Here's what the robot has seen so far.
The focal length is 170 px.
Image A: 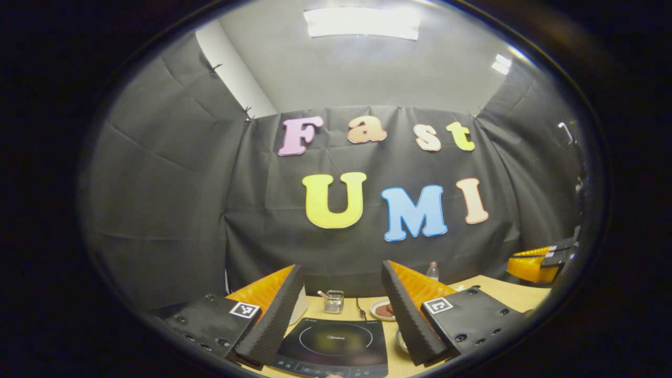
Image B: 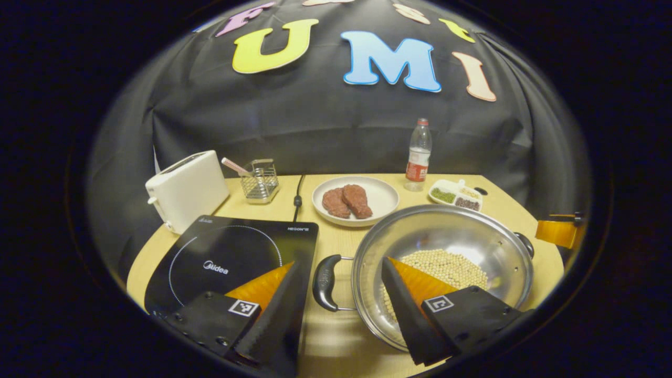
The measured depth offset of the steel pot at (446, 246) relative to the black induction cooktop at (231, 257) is 2in.
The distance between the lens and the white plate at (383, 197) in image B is 17in.
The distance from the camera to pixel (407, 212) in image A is 33in.
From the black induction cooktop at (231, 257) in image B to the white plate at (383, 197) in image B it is 15in.
